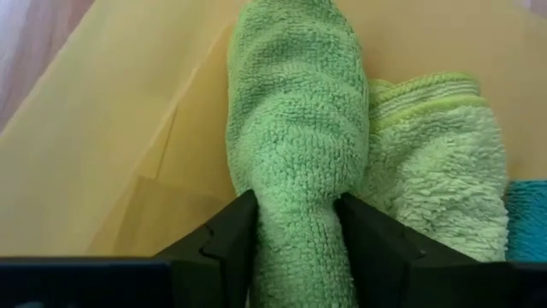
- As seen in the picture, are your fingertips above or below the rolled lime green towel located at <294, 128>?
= below
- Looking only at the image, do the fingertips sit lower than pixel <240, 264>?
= no
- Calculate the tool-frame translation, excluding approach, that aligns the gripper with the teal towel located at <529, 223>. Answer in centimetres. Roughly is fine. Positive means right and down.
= [11, 2]
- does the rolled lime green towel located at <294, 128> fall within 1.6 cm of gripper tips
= no
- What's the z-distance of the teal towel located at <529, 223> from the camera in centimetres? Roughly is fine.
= 13
